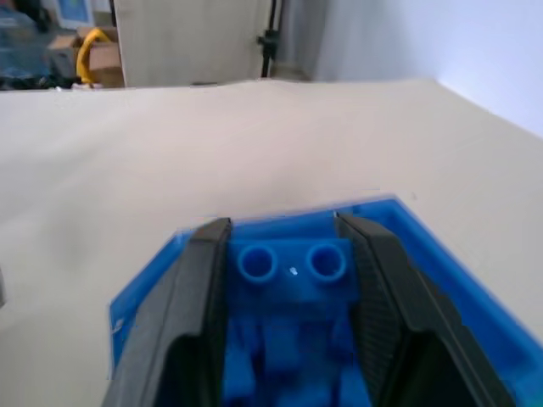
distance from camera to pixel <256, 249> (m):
0.079
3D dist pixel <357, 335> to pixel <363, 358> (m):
0.005
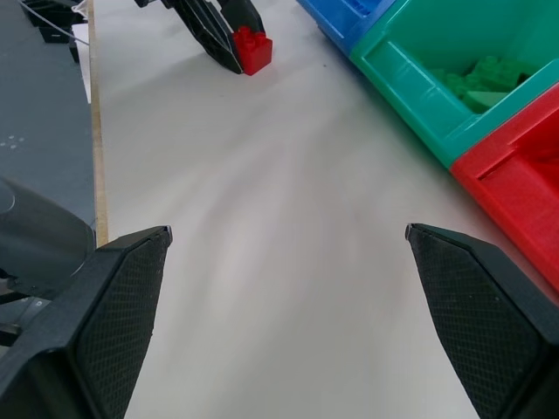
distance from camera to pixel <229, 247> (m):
0.190
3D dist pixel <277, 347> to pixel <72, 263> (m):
0.331
